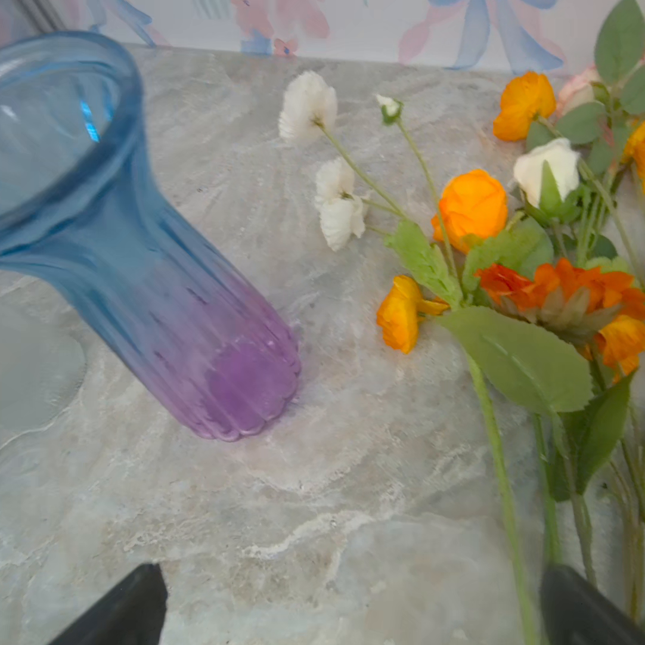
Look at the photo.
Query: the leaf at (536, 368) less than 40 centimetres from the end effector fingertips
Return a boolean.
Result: True
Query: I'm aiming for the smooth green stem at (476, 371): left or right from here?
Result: right
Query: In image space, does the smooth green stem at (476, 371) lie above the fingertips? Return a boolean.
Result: True
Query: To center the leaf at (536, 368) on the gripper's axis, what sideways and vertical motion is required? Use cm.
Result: 11.0 to the right; 2.4 down
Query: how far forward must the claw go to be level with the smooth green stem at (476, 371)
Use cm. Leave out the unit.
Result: 18.6
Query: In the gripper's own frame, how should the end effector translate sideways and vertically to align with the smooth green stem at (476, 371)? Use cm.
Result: 9.0 to the right; 4.8 down
